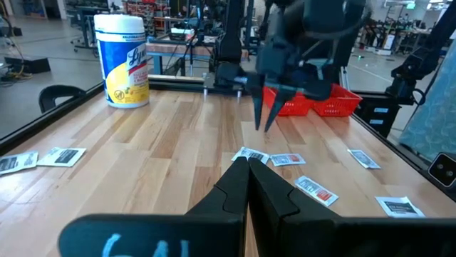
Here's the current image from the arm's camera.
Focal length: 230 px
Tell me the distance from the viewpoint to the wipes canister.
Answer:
50.1 cm
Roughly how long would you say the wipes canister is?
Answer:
21.0 cm
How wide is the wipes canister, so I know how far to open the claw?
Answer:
10.3 cm
